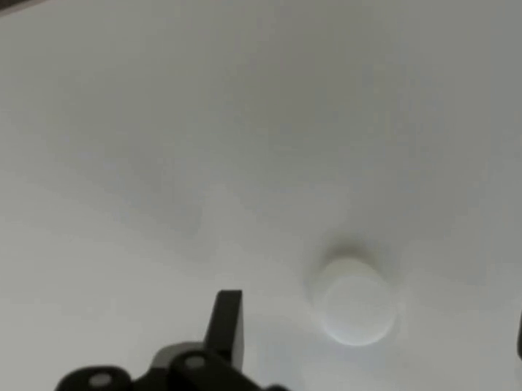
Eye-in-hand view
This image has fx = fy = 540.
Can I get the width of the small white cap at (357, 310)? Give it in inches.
1.0
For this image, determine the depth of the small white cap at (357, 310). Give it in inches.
7.0
